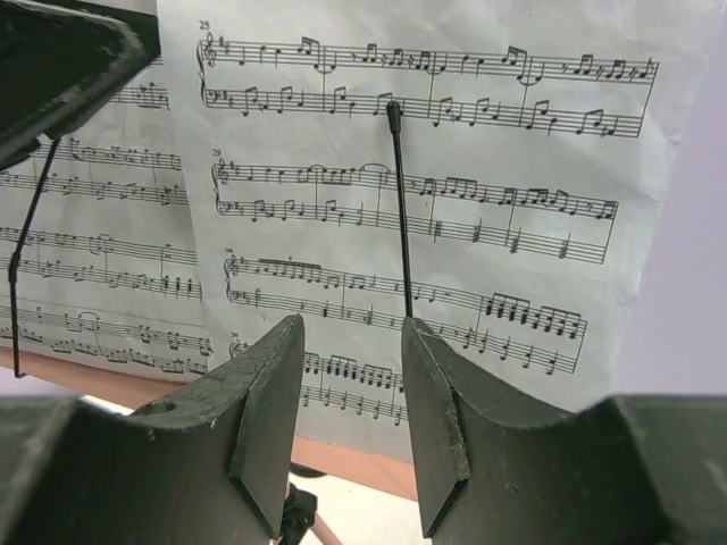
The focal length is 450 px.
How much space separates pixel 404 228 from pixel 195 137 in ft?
0.380

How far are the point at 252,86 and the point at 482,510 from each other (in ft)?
0.666

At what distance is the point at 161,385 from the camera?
277mm

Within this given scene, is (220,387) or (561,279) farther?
(561,279)

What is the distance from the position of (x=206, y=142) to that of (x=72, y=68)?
3.07 inches

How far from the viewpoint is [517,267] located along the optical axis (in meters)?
0.211

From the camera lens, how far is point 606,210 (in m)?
0.191

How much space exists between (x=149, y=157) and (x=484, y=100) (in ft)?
0.566

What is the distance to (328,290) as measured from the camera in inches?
9.51

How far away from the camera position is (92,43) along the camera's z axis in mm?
149

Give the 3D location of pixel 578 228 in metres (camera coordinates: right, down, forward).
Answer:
(0.096, -0.019, 0.197)

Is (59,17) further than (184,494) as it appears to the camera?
Yes

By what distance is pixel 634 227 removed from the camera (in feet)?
0.625

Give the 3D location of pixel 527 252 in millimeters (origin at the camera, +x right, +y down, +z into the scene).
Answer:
(77, -8, 207)

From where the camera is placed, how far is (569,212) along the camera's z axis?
7.70 inches

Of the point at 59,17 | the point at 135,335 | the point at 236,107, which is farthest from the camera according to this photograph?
the point at 135,335

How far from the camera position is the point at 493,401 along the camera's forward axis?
79 mm
